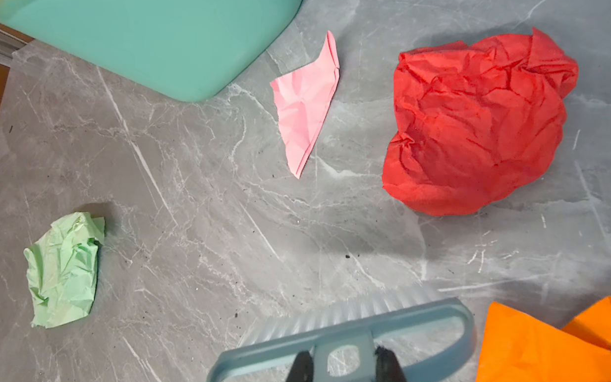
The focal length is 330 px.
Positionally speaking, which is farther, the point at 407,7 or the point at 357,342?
the point at 407,7

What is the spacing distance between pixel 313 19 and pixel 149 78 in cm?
15.2

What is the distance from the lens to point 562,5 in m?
0.188

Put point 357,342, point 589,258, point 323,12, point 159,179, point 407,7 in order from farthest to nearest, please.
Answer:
point 159,179 > point 323,12 > point 407,7 > point 589,258 > point 357,342

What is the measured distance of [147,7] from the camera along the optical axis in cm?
24.3

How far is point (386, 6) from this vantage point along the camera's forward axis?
0.846 feet

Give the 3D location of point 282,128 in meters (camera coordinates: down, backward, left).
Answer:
(-0.051, -0.289, 0.018)

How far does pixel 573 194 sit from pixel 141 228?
1.233 feet

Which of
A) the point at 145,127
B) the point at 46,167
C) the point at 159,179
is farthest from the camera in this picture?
the point at 46,167

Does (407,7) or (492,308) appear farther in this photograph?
(407,7)

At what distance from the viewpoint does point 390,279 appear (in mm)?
218

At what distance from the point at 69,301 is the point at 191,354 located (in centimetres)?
17.8

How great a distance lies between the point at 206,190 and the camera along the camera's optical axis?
330 mm

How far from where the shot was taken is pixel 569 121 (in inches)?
6.91

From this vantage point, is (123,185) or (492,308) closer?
(492,308)

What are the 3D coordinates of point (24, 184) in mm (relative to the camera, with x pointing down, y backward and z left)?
(-11, -539, 403)

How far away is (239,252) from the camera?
0.293 metres

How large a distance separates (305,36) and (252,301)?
21.7 cm

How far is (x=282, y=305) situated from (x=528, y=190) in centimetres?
18.5

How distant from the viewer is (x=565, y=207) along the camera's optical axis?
0.559 feet

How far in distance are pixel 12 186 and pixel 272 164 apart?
486mm

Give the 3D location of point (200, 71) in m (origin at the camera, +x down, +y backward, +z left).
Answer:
(-0.101, -0.309, 0.092)

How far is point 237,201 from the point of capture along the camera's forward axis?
1.001 ft
